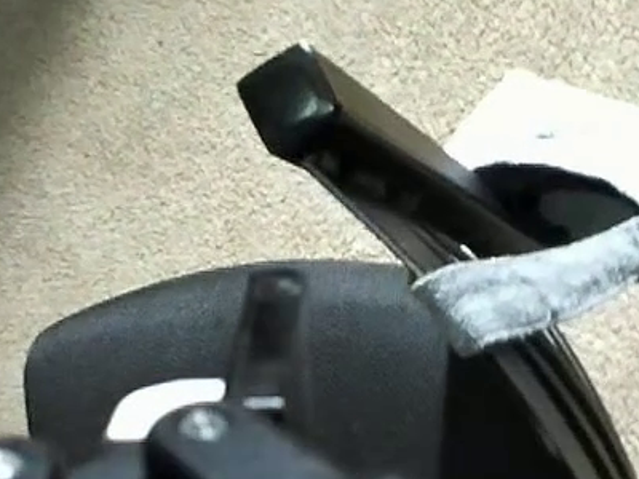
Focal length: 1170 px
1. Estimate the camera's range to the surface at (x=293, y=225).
The depth is 125 centimetres.
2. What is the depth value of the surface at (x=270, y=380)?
Looks like 13 centimetres.
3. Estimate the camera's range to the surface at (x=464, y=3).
Close to 118 centimetres.
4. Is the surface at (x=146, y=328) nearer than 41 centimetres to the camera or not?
no
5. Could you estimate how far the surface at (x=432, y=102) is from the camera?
Somewhere near 119 centimetres.
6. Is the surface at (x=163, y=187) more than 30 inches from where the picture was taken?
yes
